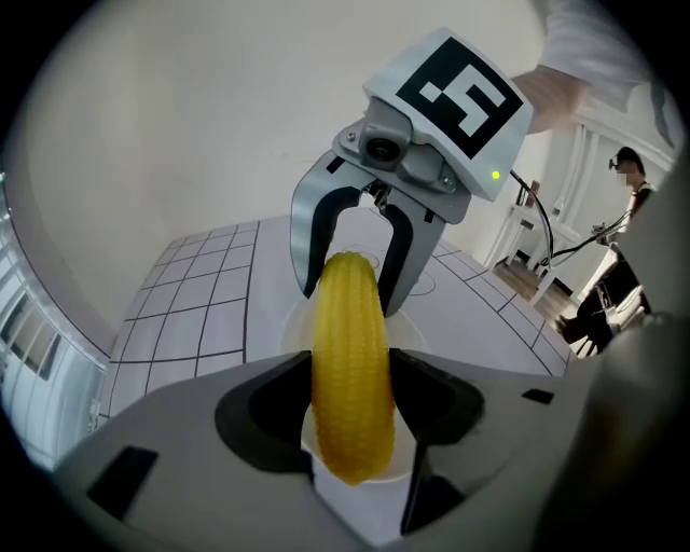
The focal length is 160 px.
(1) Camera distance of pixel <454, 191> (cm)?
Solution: 9.3 centimetres
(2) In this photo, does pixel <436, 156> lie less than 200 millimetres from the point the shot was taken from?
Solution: yes
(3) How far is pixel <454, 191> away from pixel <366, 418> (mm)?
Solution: 144 millimetres
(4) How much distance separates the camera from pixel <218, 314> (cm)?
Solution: 15.4 centimetres
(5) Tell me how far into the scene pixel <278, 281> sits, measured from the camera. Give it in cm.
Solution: 20.1 centimetres
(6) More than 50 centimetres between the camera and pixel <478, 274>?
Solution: no
